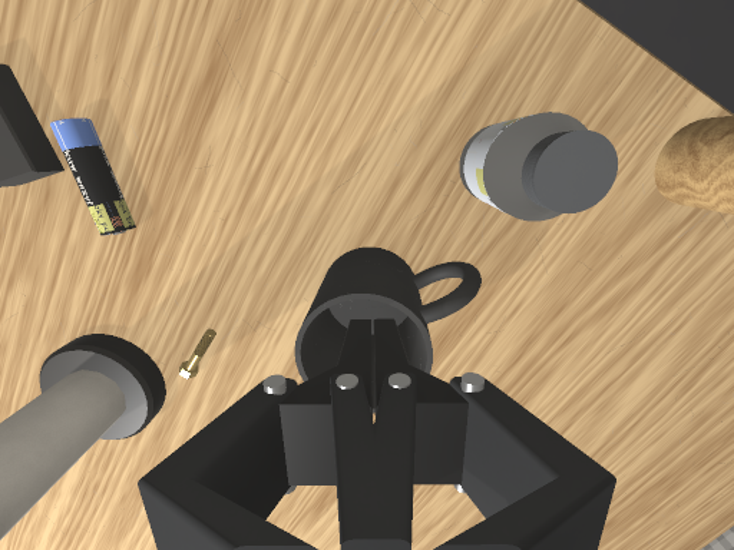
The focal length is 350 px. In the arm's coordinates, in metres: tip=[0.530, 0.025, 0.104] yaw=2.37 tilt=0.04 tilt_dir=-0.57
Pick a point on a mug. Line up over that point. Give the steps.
Mug: at (386, 285)
Going straight down, the gripper lands at: (379, 241)
Offset right in the picture ≈ 0.005 m
Offset up in the picture ≈ -0.006 m
Picture right, in the arm's axes = (cos(yaw), sin(yaw)) = (cos(2.37), sin(2.37)) = (-0.717, 0.697)
Picture up, in the arm's axes = (-sin(yaw), cos(yaw)) = (-0.697, -0.717)
Move = offset right × picture right + offset up × picture up = 0.005 × (-0.717, 0.697) + (-0.006) × (-0.697, -0.717) = (0.001, 0.008) m
New position = tip + move = (0.530, 0.025) + (0.001, 0.008) = (0.531, 0.033) m
Distance to move = √(0.001² + 0.008²) = 0.008 m
Lined up already (within 0.02 m)? 0.008 < 0.02, so yes
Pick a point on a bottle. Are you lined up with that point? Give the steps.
Bottle: at (539, 166)
Going straight down, the gripper lands at: (379, 241)
Offset right in the picture ≈ 0.062 m
Offset up in the picture ≈ 0.051 m
Picture right, in the arm's axes = (cos(yaw), sin(yaw)) = (cos(2.37), sin(2.37)) = (-0.717, 0.697)
Picture up, in the arm's axes = (-sin(yaw), cos(yaw)) = (-0.697, -0.717)
Move = offset right × picture right + offset up × picture up = 0.062 × (-0.717, 0.697) + 0.051 × (-0.697, -0.717) = (-0.080, 0.007) m
New position = tip + move = (0.530, 0.025) + (-0.080, 0.007) = (0.450, 0.032) m
Distance to move = √((-0.080)² + 0.007²) = 0.080 m
Lined up (within 0.02 m)? 0.080 ≥ 0.02, so no
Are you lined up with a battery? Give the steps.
Battery: at (93, 175)
Going straight down, the gripper lands at: (379, 241)
Offset right in the picture ≈ -0.175 m
Offset up in the picture ≈ 0.048 m
Picture right, in the arm's axes = (cos(yaw), sin(yaw)) = (cos(2.37), sin(2.37)) = (-0.717, 0.697)
Picture up, in the arm's axes = (-sin(yaw), cos(yaw)) = (-0.697, -0.717)
Move = offset right × picture right + offset up × picture up = -0.175 × (-0.717, 0.697) + 0.048 × (-0.697, -0.717) = (0.092, -0.156) m
New position = tip + move = (0.530, 0.025) + (0.092, -0.156) = (0.622, -0.131) m
Distance to move = √(0.092² + (-0.156)²) = 0.181 m
Lined up (within 0.02 m)? 0.181 ≥ 0.02, so no
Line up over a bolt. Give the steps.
Bolt: at (197, 355)
Going straight down, the gripper lands at: (379, 241)
Offset right in the picture ≈ -0.140 m
Offset up in the picture ≈ -0.086 m
Picture right, in the arm's axes = (cos(yaw), sin(yaw)) = (cos(2.37), sin(2.37)) = (-0.717, 0.697)
Picture up, in the arm's axes = (-sin(yaw), cos(yaw)) = (-0.697, -0.717)
Move = offset right × picture right + offset up × picture up = -0.140 × (-0.717, 0.697) + (-0.086) × (-0.697, -0.717) = (0.160, -0.036) m
New position = tip + move = (0.530, 0.025) + (0.160, -0.036) = (0.690, -0.011) m
Distance to move = √(0.160² + (-0.036)²) = 0.164 m
Lined up already (within 0.02 m)? 0.164 ≥ 0.02, so no
